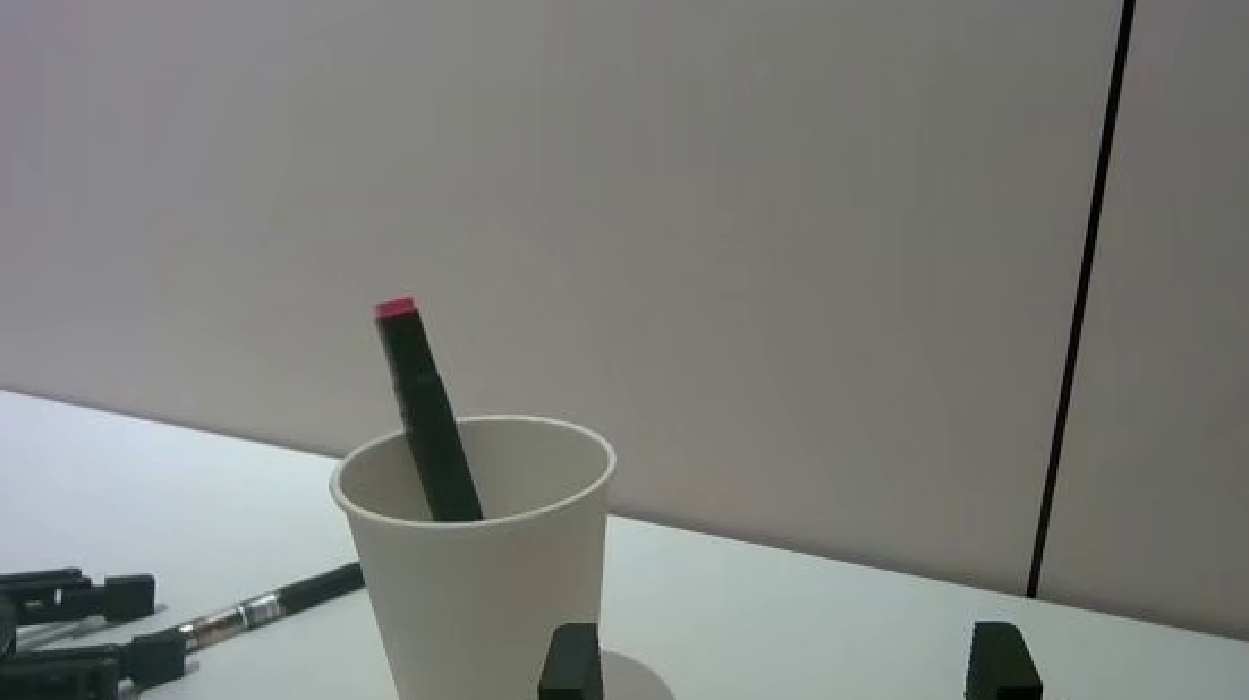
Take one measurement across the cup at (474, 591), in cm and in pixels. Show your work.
Physical span ≈ 7.2 cm
Opposite edges: (376, 623), (602, 550)
Span in the image = √((602 - 376)² + (623 - 550)²) = 237 px
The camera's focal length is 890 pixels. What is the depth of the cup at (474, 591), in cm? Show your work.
Depth = focal length · physical span / span in the image = 890 · 7.2 / 237 = 27.0 cm
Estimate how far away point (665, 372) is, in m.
0.463
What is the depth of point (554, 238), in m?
0.456
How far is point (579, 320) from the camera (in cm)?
47.0
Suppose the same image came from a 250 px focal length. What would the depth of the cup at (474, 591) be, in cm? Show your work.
Depth = focal length · physical span / span in the image = 250 · 7.2 / 237 = 7.6 cm
